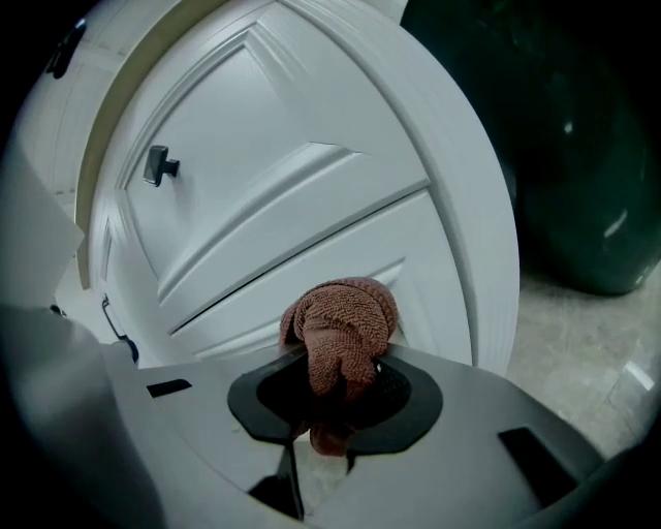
The distance between the lens and the cloth at pixel x=341, y=321 is 8.0 cm.
Seen from the camera, point x=406, y=143 lies at a depth of 6.6 cm.
Looking through the camera, point x=449, y=168 is about 6.6 cm away.
Along the camera's viewing axis, point x=279, y=125 is 7.2 cm out.
The range from the camera to point x=455, y=325 is 9.6 cm.
By my estimate, point x=243, y=313 is 10.2 cm from the camera.
In camera coordinates, point x=294, y=137 has a depth of 7.3 cm.
